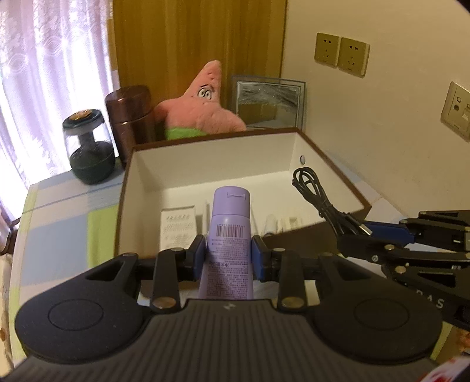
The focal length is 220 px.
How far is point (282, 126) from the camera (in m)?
0.618
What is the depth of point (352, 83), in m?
0.439
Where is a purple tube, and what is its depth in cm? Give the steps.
Pixel: (229, 235)
Endpoints: (207, 241), (250, 243)
Size in pixels = √((250 − 207)² + (243 − 241)²) = 43 px
Real size ≈ 2.9 cm
Distance = focal length × real size ÷ size in pixels = 220 × 2.9 ÷ 43 = 14.8 cm
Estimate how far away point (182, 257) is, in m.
0.109
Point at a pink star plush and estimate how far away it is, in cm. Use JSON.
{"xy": [203, 112], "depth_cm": 48.1}
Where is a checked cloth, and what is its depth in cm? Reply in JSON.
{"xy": [65, 235], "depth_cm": 34.2}
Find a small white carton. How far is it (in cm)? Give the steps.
Pixel: (178, 228)
Endpoints: (159, 229), (197, 227)
Size in pixels = √((197 − 159)² + (229 − 227)²) = 38 px
Real size ≈ 6.0 cm
Distance = focal length × real size ÷ size in pixels = 220 × 6.0 ÷ 38 = 34.7 cm
